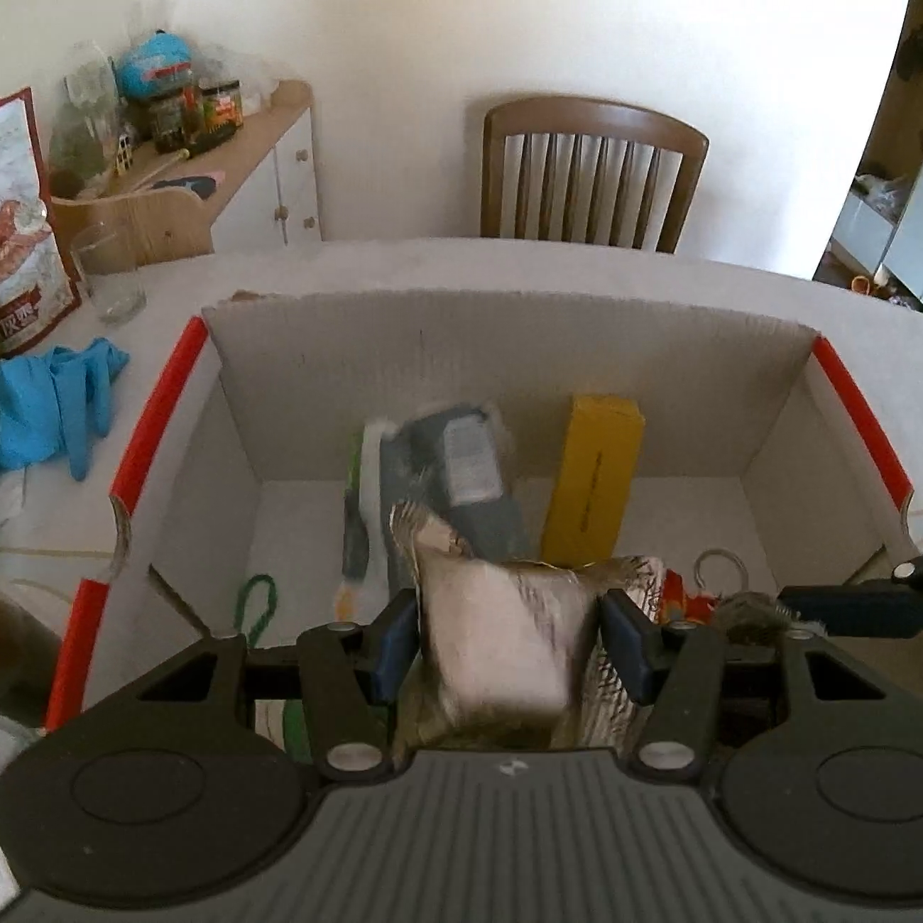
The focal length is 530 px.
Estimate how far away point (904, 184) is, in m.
1.78
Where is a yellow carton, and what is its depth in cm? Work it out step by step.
Position in the image: (592, 473)
Opposite edges: (558, 474), (629, 490)
Size in the image = √((629 − 558)² + (490 − 474)²) = 73 px
Actual size ≈ 3.0 cm
Distance = focal length × actual size / size in the image = 530 × 3.0 / 73 = 21.8 cm
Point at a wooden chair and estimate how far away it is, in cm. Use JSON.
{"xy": [588, 178], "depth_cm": 93.5}
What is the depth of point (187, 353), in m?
0.17
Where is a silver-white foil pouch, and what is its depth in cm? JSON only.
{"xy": [503, 640], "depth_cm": 12.1}
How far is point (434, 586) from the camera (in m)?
0.13
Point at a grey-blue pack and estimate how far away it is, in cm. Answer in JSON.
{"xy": [461, 483], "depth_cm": 18.6}
